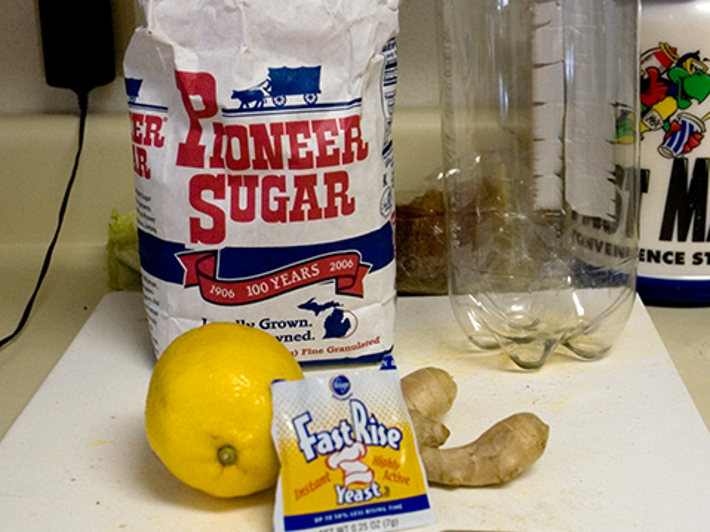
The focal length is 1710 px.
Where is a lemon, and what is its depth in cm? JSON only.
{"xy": [218, 408], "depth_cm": 76.1}
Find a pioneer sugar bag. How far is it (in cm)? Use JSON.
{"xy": [267, 151], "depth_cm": 85.6}
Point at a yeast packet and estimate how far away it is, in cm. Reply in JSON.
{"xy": [346, 457], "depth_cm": 75.8}
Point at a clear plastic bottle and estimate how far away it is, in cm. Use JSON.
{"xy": [540, 104], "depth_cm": 98.8}
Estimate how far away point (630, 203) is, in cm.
98.7
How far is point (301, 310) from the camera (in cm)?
88.5
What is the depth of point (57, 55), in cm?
110.9
